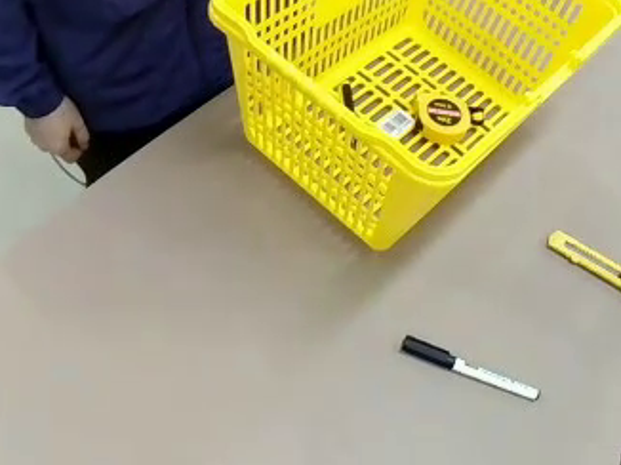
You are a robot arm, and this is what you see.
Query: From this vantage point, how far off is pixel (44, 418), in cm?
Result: Pixel (44, 418) sits about 53.9 centimeters away.
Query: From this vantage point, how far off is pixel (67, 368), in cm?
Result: Pixel (67, 368) sits about 56.3 centimeters away.
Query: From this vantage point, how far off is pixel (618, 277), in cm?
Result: Pixel (618, 277) sits about 67.8 centimeters away.
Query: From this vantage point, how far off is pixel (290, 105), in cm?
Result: Pixel (290, 105) sits about 56.9 centimeters away.
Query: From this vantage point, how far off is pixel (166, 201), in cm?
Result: Pixel (166, 201) sits about 65.9 centimeters away.
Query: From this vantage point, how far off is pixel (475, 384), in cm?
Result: Pixel (475, 384) sits about 60.6 centimeters away.
